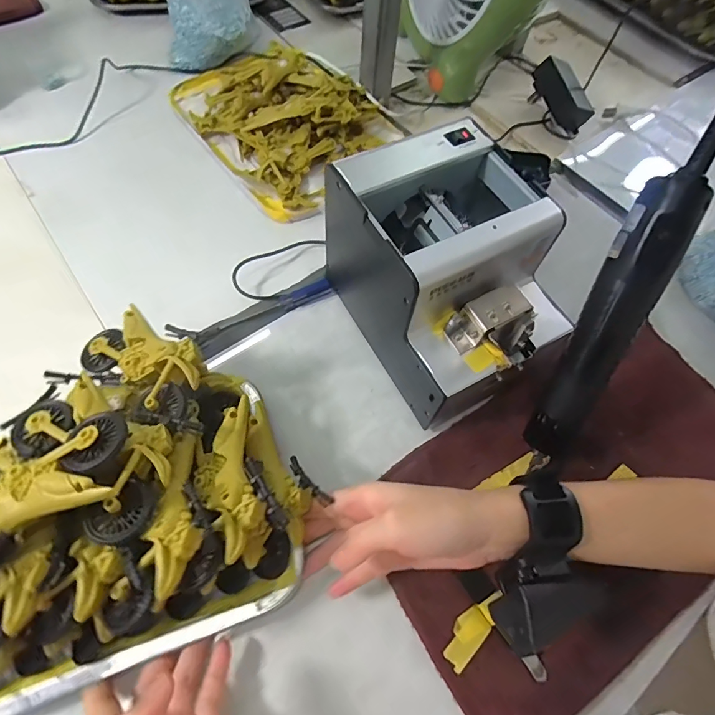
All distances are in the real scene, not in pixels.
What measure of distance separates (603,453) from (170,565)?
0.34 m

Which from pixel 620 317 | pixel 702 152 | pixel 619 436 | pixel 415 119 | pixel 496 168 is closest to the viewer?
pixel 702 152

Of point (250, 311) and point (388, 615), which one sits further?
point (250, 311)

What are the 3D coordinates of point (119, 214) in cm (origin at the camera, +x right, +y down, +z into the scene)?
(-25.4, -15.3, 46.3)

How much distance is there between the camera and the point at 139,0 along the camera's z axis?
604 mm

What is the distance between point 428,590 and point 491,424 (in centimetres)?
13.9

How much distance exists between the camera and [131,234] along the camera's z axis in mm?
455

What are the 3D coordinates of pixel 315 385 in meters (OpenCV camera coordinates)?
(-0.038, 0.025, 0.389)

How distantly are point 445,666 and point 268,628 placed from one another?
12.4 centimetres

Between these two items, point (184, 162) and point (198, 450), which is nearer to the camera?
point (198, 450)

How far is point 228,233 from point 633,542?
0.44 meters

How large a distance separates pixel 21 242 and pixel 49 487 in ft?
1.11

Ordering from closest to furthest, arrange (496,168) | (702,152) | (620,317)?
(702,152) → (620,317) → (496,168)

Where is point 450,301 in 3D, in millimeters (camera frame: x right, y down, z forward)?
(71, -43, 331)

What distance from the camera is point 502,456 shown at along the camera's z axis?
0.36 metres

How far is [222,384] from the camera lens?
0.36 meters

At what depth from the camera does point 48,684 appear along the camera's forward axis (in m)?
0.27

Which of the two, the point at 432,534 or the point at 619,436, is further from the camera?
the point at 619,436

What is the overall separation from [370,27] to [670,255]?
16.07 inches

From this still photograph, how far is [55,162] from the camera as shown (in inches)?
19.17

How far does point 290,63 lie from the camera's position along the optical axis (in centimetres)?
51.1

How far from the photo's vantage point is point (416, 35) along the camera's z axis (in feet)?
1.96

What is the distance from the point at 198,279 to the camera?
442 millimetres
